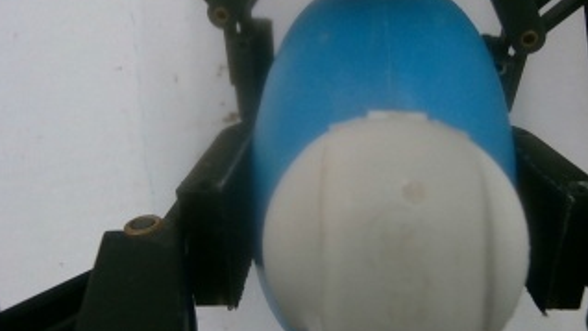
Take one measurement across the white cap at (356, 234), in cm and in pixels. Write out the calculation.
Physical size ≈ 4.1 cm
Edges: (265, 234), (526, 234)
Size in pixels = 526 − 265 = 261 px
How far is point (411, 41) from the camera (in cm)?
7.4
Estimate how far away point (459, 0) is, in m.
0.27
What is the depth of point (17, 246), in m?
0.27
